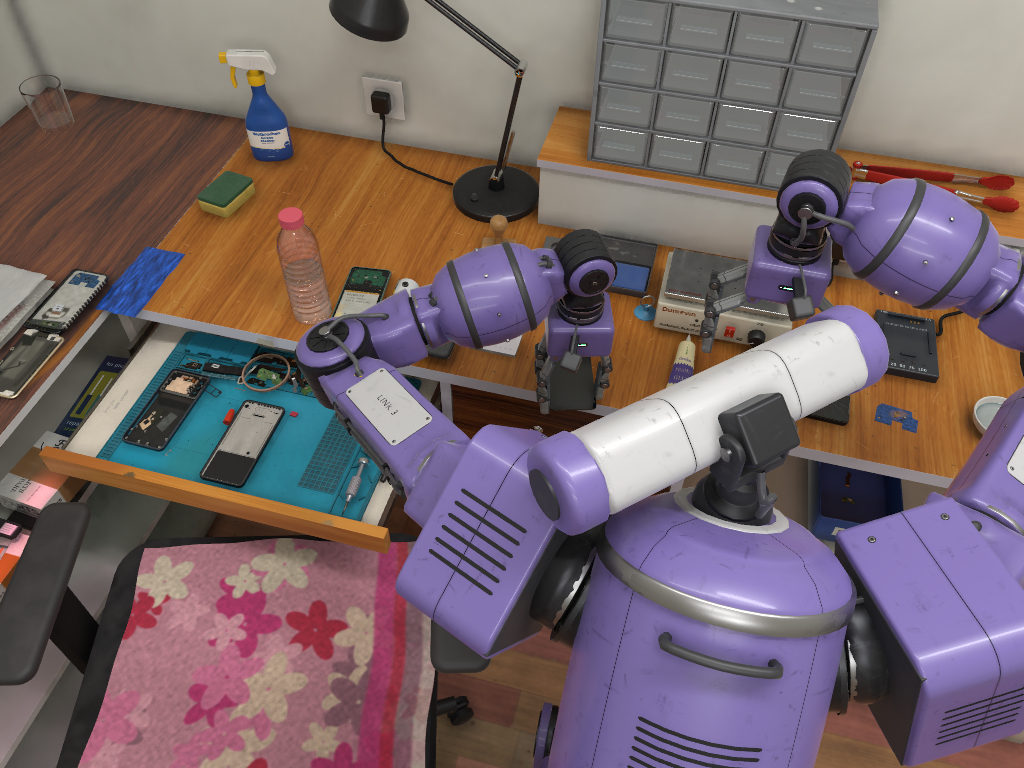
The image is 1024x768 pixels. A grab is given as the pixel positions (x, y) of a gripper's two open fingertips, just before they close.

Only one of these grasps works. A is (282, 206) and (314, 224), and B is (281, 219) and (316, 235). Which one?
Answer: B

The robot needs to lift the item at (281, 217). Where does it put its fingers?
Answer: [[275, 234], [312, 227]]

